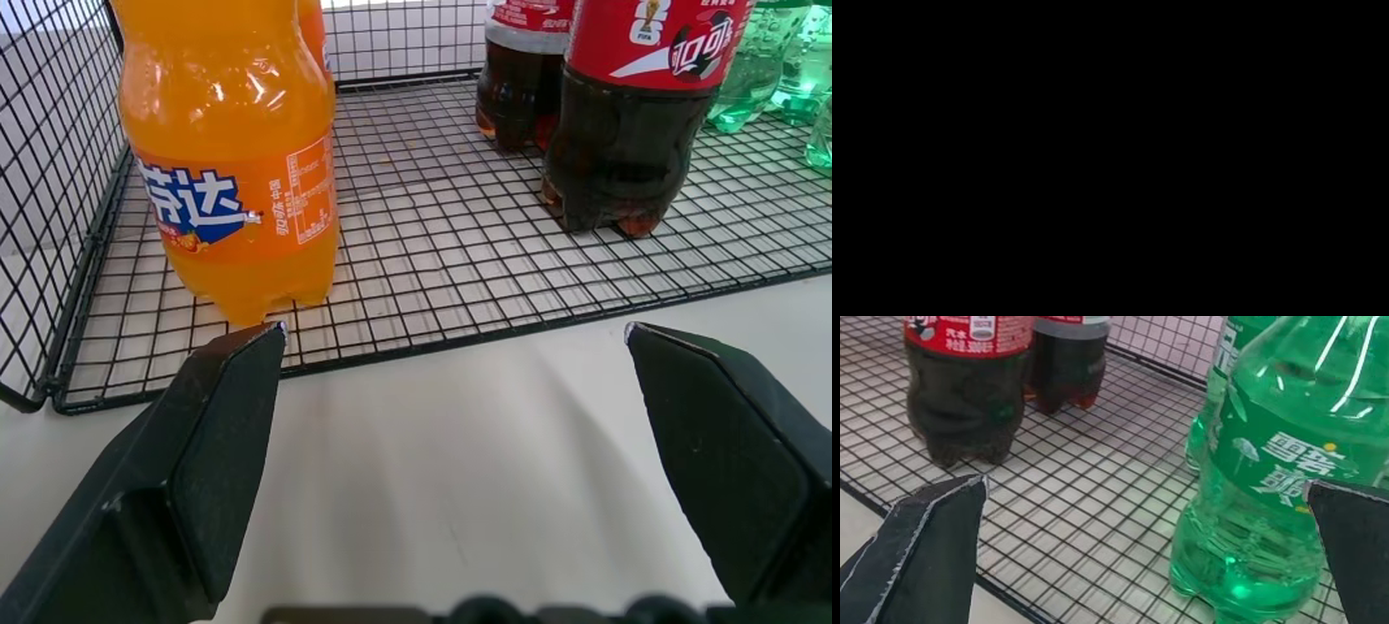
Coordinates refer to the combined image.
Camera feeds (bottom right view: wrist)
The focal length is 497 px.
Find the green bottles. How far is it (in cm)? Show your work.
Position in the image: (1303, 437)
Endpoints: (1232, 370), (1387, 464)
Size in pixels = √((1387 - 1232)² + (464 - 370)²) = 181 px
Physical size ≈ 5.7 cm
Depth = focal length · physical size / size in pixels = 497 · 5.7 / 181 = 15.7 cm
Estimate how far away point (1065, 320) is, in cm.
29.8
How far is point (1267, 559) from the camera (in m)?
0.18
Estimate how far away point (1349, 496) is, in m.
0.09
